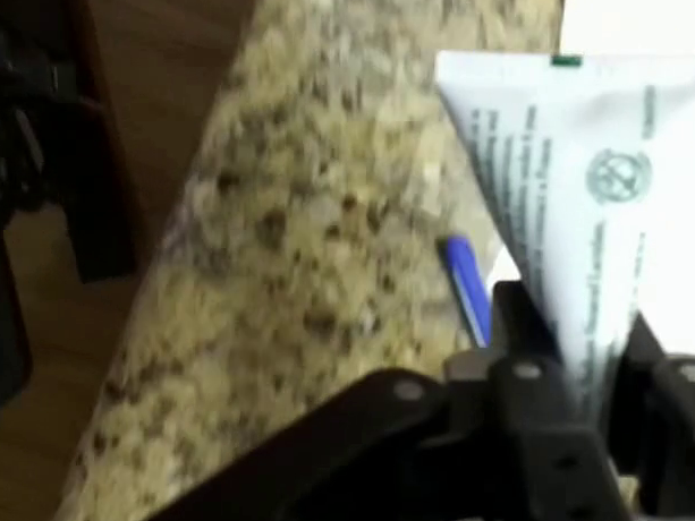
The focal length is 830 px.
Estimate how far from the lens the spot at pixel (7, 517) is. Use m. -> about 1.237 m
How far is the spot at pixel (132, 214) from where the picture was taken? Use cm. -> about 116.0 cm
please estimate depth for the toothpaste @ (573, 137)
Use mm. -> about 128 mm
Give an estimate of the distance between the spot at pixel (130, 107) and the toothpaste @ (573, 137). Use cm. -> about 110.2 cm
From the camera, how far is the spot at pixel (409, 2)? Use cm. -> about 29.6 cm
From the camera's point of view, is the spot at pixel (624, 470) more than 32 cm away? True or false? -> false
